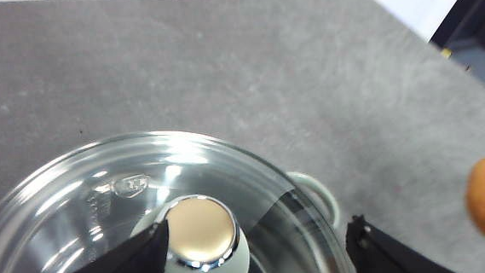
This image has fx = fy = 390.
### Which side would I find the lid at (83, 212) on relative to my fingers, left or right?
left

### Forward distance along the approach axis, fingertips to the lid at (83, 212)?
13.9 cm

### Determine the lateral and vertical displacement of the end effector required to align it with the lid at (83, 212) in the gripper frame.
13.0 cm to the left; 7.1 cm down

